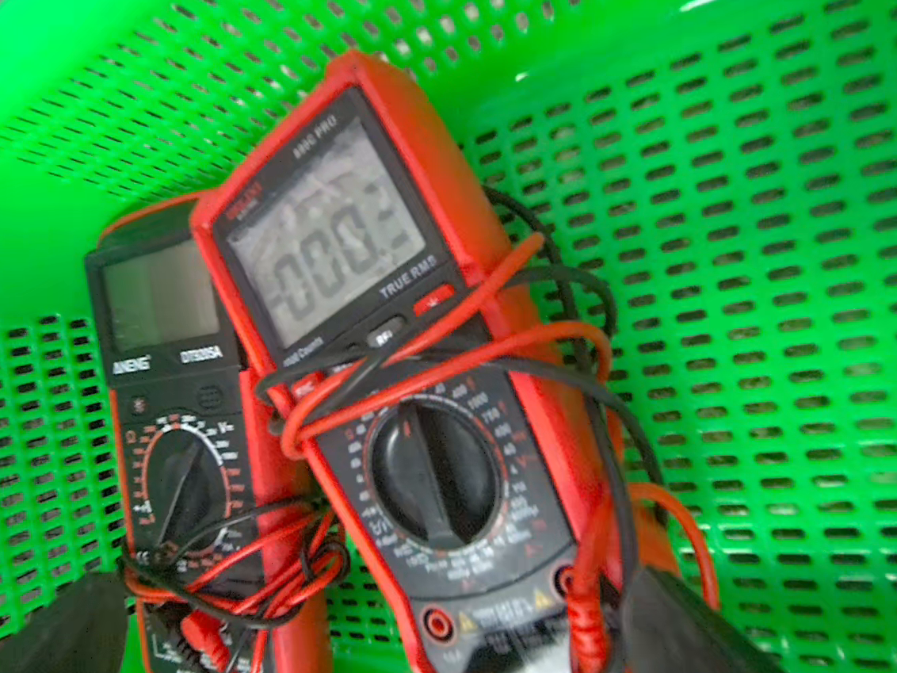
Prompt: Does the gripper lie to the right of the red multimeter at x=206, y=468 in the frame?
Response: Yep

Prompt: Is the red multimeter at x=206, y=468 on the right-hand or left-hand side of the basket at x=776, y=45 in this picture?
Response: left

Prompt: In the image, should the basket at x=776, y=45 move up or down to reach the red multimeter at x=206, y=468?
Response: down

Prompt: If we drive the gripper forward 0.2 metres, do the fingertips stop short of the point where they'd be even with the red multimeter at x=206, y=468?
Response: Nope

